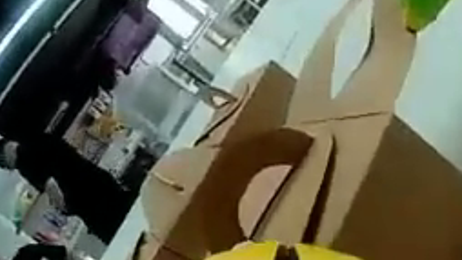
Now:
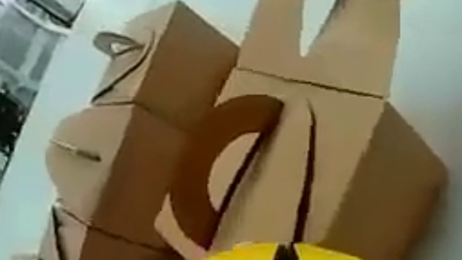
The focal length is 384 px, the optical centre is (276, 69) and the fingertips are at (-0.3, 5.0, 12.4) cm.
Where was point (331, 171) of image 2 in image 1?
[342, 190]
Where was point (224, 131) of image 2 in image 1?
[252, 160]
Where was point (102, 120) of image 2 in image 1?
[192, 158]
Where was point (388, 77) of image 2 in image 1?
[392, 103]
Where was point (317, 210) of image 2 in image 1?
[328, 224]
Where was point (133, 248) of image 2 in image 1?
out of view
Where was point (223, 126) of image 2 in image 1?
[249, 153]
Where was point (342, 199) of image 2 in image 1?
[348, 211]
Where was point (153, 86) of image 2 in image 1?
[238, 132]
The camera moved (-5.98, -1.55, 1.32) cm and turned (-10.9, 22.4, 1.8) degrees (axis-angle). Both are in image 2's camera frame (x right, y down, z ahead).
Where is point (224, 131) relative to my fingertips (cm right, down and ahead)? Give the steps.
Match in image 1: (252, 160)
Lens distortion: small
Without the rotation = (252, 160) rotated by (10.9, -22.4, -1.8) degrees = (94, 93)
Disparity in x = 94 − 224 = -130 px
Pixels from centre = 94 − 276 = -182 px
Depth = (focal length × move right − pixels from centre × move ahead) ÷ disparity = (384 × (-5.98) − (-182) × 1.32) ÷ (-130) = (-2296.32 − (-240.24)) ÷ (-130) = -2056.08 ÷ (-130) = 15.8 cm
Right of the camera = (x − centre x) × depth ÷ focal length = (224 − 276) × 15.8 ÷ 384 = -2.1 cm
Down from the camera = (y − centre y) × depth ÷ focal length = (131 − 69) × 15.8 ÷ 384 = 2.6 cm
Offset = (right, down, depth) − fingertips = (-2.1, 2.6, 15.8) − (-0.3, 5.0, 12.4) = (-1.8, -2.4, 3.4) cm
Would the fingertips close on that exact spot? no
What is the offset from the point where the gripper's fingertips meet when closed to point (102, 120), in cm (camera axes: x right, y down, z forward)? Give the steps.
Match in image 1: (192, 158)
Lens distortion: too large to triangulate
Estimated depth ≈ 26.7 cm
Right of the camera ≈ -13.1 cm
Down from the camera ≈ 3.8 cm
Offset = (right, down, depth) − fingertips = (-13.1, 3.8, 26.7) − (-0.3, 5.0, 12.4) = (-12.8, -1.2, 14.3) cm
Would the fingertips close on that exact spot? no
